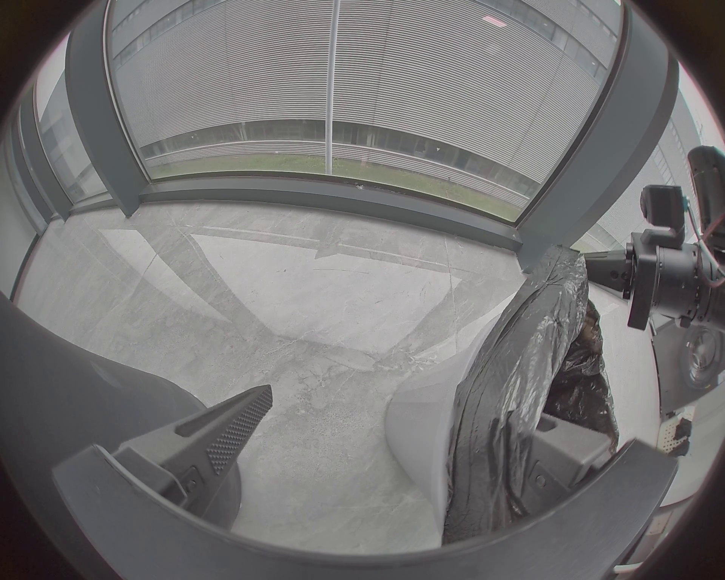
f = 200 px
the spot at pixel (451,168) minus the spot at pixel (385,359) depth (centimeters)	10.5
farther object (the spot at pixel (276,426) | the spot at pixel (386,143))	spot at pixel (386,143)
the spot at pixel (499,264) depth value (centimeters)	48.8
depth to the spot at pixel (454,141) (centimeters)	37.4
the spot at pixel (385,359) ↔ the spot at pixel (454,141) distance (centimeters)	51.8
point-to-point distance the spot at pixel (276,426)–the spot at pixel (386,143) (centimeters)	63.2
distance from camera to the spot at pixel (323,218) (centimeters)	48.2
